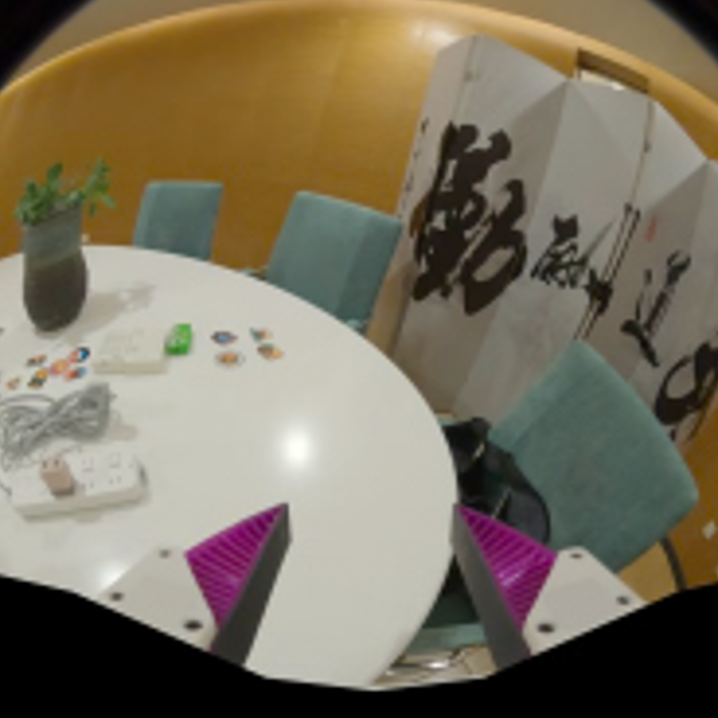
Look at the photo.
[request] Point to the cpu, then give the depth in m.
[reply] can't see any cpu
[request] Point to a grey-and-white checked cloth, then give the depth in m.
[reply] grey-and-white checked cloth not found
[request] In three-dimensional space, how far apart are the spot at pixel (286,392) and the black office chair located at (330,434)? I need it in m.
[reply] not found
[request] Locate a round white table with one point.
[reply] (290,435)
